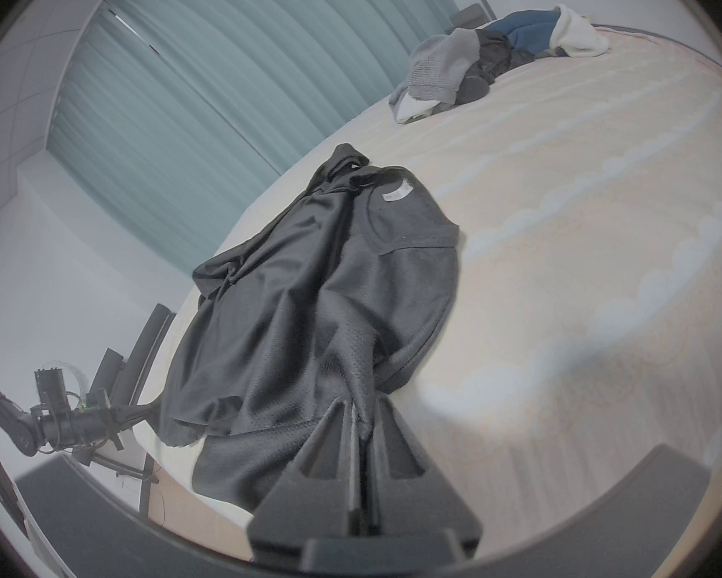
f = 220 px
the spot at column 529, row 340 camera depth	7.4 centimetres
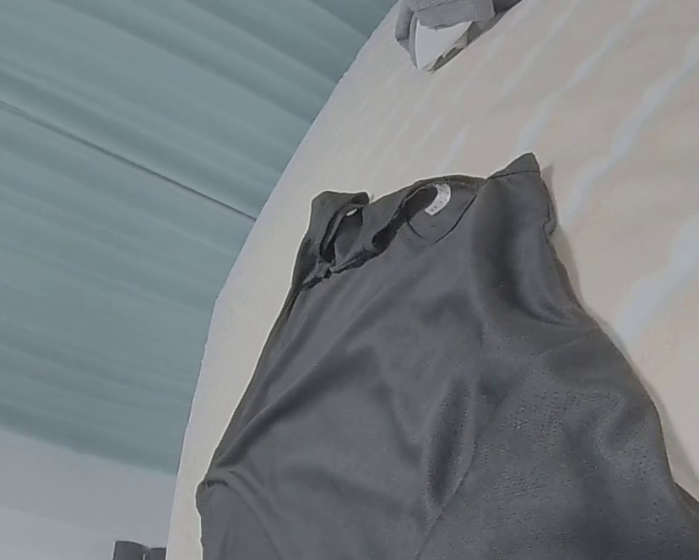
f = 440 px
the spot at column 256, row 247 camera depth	118.5 centimetres
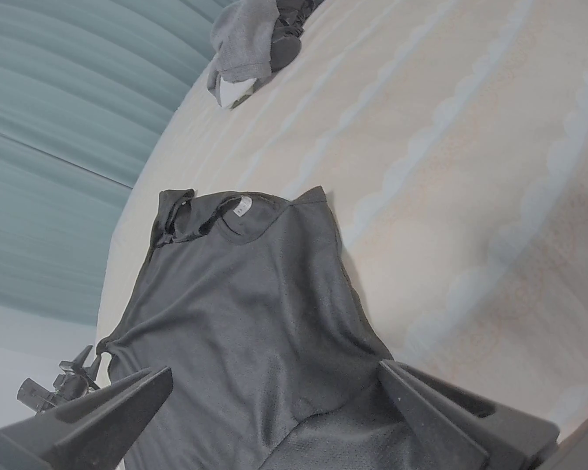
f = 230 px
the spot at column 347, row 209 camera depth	15.2 centimetres
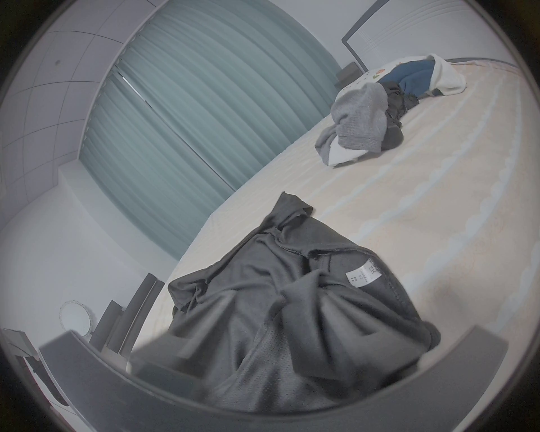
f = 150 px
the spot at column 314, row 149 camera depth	50.8 centimetres
